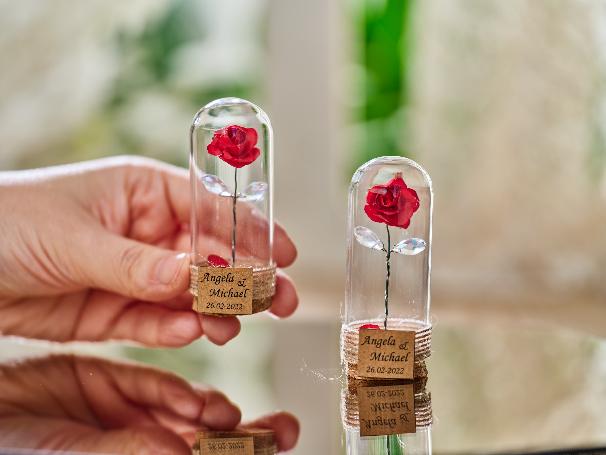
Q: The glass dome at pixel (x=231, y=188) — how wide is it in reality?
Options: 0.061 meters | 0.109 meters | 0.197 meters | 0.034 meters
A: 0.034 meters
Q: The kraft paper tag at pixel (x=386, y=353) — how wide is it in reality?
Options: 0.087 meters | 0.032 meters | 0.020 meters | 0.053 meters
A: 0.020 meters
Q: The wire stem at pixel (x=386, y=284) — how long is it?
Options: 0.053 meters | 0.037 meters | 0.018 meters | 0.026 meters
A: 0.037 meters
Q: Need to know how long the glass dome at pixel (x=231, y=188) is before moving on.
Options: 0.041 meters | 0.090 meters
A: 0.090 meters
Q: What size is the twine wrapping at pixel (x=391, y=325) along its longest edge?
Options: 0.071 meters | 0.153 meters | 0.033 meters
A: 0.033 meters
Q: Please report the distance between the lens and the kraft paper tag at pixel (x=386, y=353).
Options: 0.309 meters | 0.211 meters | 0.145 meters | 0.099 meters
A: 0.309 meters
